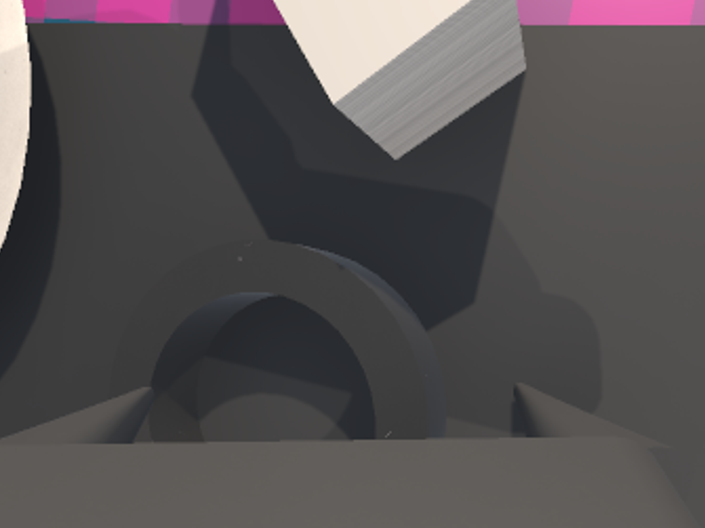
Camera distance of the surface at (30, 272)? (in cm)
about 23.0 cm

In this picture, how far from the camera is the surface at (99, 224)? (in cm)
about 21.9 cm

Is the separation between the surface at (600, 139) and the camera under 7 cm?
no

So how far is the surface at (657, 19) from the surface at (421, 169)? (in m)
about 0.076 m

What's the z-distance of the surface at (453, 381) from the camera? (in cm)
about 16.5 cm

